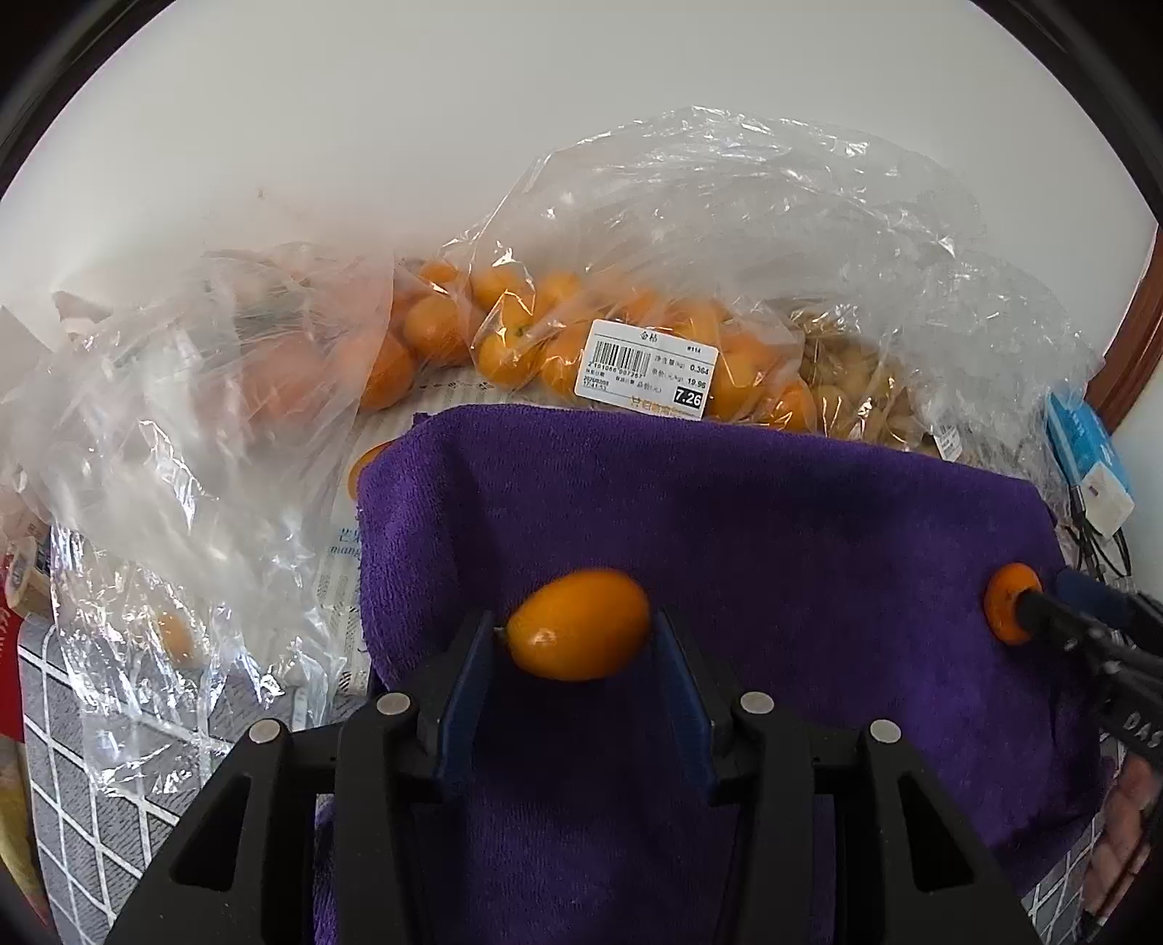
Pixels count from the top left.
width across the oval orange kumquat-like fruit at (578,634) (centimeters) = 2.7
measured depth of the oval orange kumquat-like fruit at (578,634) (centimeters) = 10.3
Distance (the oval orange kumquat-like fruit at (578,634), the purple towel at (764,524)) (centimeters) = 9.7
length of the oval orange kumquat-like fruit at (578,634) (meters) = 0.038
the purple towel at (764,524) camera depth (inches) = 6.4
